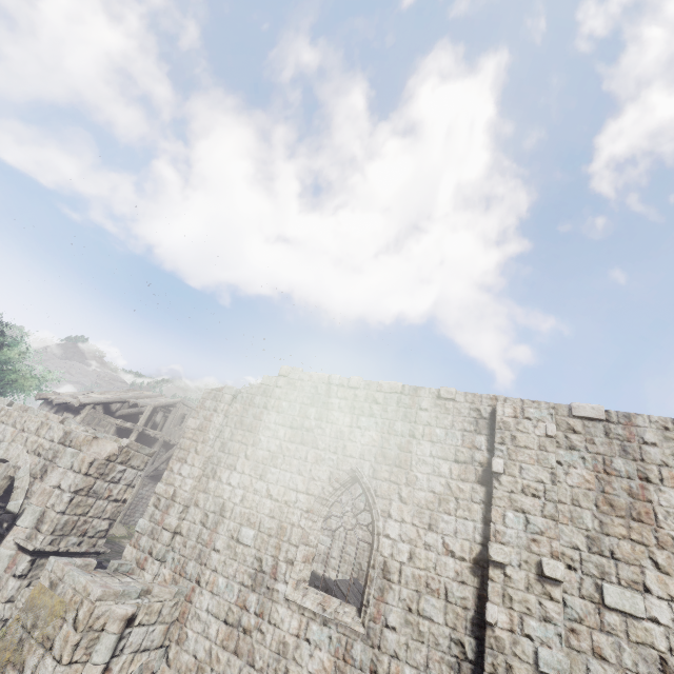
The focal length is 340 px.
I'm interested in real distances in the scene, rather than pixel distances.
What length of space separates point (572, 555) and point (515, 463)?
75.6 inches

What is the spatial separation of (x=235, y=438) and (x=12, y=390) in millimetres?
26943

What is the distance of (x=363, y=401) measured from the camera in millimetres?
10406

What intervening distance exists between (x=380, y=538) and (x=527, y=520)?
332 centimetres

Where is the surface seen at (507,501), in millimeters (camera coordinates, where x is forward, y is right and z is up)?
(7582, 3827, -3708)

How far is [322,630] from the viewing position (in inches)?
302

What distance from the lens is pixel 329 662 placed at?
7.31m

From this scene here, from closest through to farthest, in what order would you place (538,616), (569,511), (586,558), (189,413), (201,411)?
(538,616) < (586,558) < (569,511) < (201,411) < (189,413)

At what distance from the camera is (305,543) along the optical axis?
29.0ft

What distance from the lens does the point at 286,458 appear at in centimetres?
1022

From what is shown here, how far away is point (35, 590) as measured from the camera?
7.67 m

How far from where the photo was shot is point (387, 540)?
26.9 feet

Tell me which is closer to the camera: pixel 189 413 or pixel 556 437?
pixel 556 437

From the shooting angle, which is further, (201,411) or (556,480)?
(201,411)

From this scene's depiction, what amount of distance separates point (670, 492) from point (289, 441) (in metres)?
9.11

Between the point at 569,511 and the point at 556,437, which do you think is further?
the point at 556,437

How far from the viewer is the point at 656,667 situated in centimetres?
581

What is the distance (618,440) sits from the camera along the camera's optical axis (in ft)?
25.5

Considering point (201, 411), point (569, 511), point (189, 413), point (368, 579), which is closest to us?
point (569, 511)

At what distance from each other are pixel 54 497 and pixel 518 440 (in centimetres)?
1471

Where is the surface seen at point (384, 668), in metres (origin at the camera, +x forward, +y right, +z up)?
(6.97, 0.99, -6.85)

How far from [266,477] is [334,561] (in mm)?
9969

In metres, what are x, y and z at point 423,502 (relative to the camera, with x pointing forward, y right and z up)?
(8.35, 2.15, -4.11)
